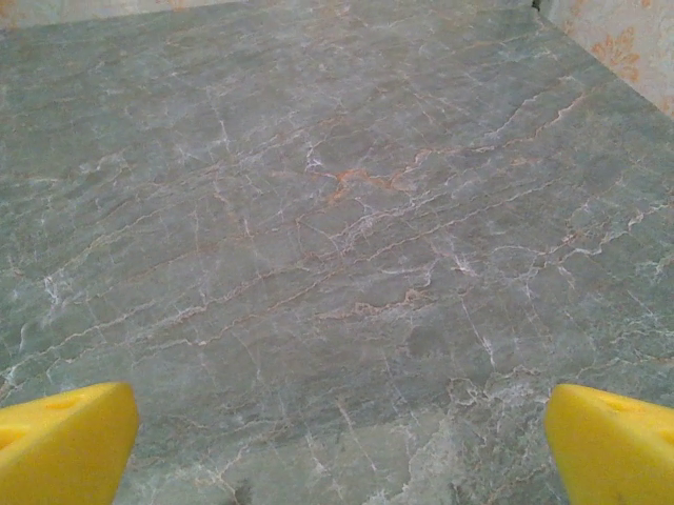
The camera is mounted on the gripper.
**Question:** Find the distance between the spot at 385,282 and the spot at 155,288. Use centimetres.
**Answer:** Roughly 10.4 cm in a straight line.

**Question:** is the spot at 506,165 nearer to camera compared to the spot at 539,100
**Answer:** yes

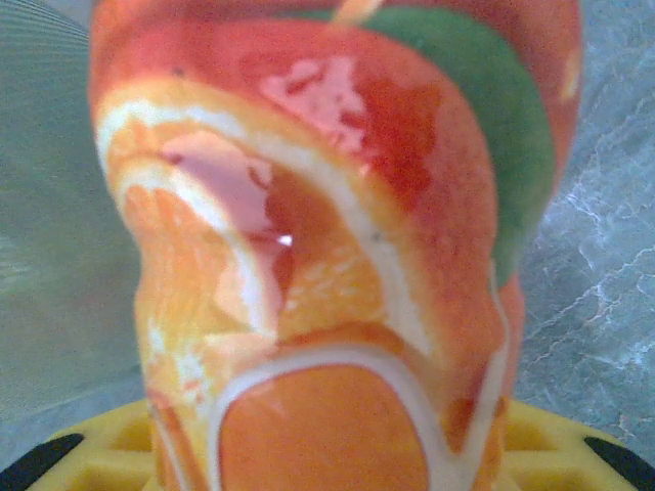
**Question:** Find the distance between the spot at 636,121 and the spot at 616,97. Use centimetres.
**Answer:** Roughly 1.4 cm in a straight line.

**Question:** is the spot at 636,121 nearer to camera compared to the spot at 96,428
**Answer:** no

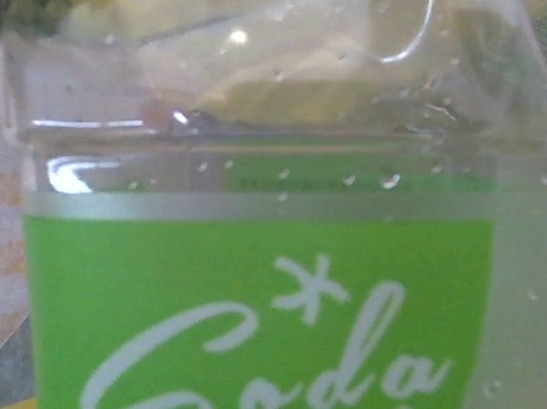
**Question:** Find the distance between the spot at 108,238 and the spot at 204,301. Use centimetres.
**Answer:** Roughly 1.0 cm in a straight line.

